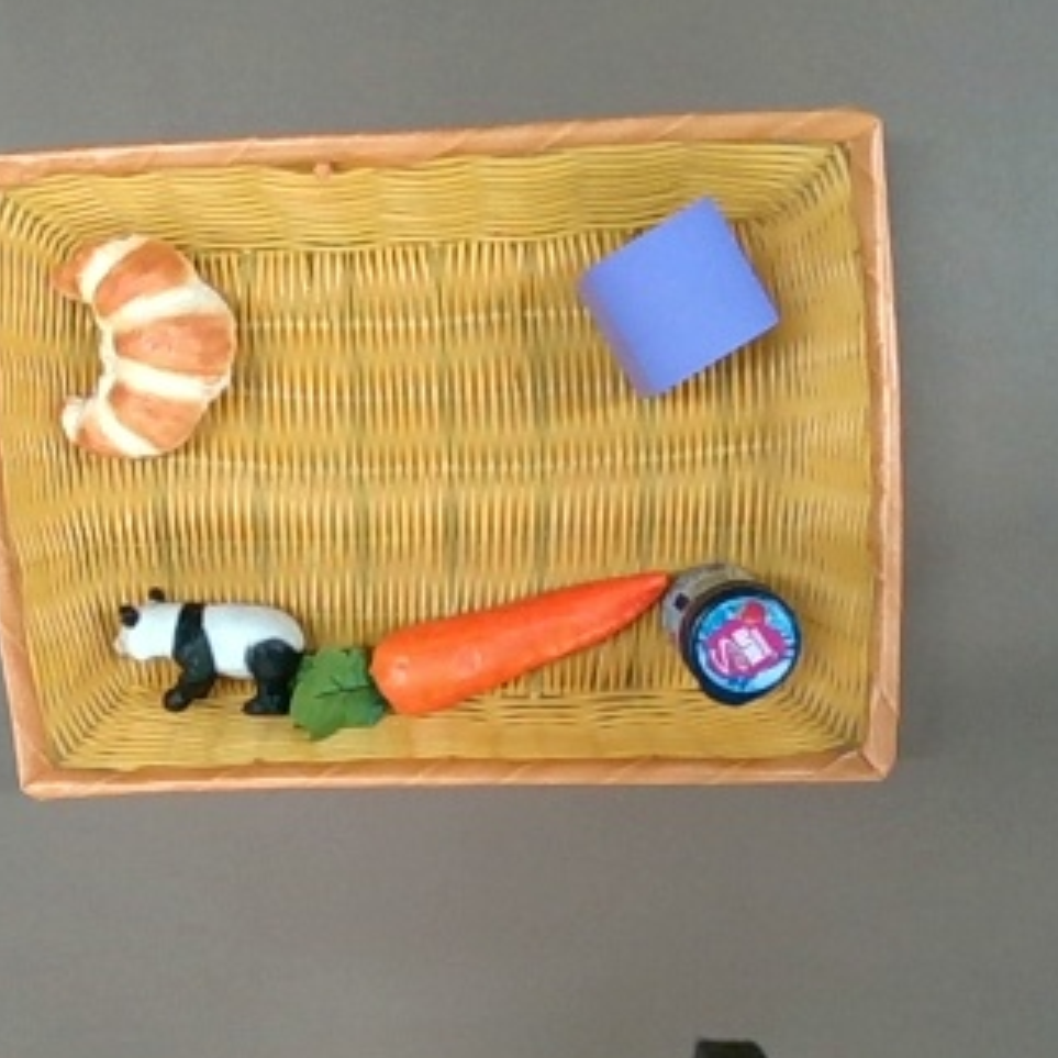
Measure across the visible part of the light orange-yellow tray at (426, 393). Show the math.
Physical span ≈ 28.0 cm
Endpoints: (418, 134), (440, 783)
Span in pixels = √((440 − 418)² + (783 − 134)²) = 649 px
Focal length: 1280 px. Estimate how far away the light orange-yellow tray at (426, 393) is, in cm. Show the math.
Distance = focal length × physical span ÷ span in pixels = 1280 × 28.0 ÷ 649 = 55.2 cm
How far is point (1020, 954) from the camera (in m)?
0.635
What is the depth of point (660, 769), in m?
0.570
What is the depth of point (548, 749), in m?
0.587
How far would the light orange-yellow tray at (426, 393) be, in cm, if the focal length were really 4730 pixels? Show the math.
Distance = focal length × physical span ÷ span in pixels = 4730 × 28.0 ÷ 649 = 204.1 cm
